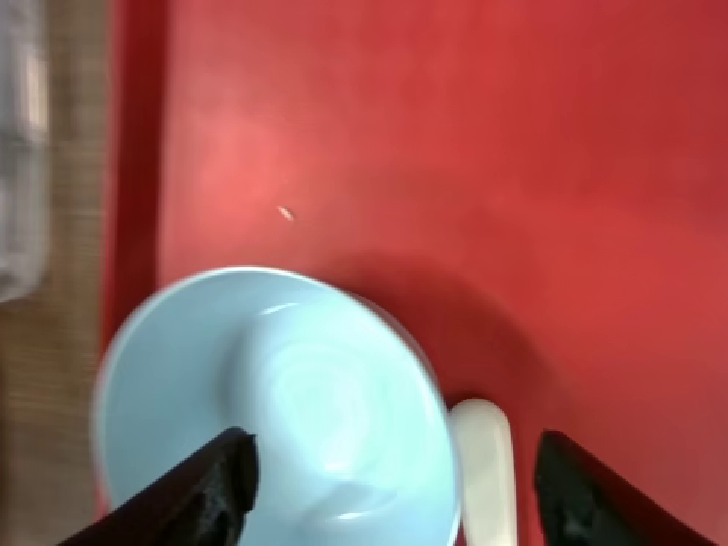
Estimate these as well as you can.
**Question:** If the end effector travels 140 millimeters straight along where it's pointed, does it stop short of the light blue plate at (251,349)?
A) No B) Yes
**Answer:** A)

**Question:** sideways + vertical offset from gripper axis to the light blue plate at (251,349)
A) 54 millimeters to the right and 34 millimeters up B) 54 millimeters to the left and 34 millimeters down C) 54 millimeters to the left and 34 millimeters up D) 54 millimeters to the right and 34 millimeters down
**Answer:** B)

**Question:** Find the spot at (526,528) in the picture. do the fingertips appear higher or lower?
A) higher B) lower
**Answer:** A)

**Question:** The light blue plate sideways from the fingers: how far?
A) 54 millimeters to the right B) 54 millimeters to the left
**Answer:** B)

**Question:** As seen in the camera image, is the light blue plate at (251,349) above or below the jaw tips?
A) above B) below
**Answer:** A)

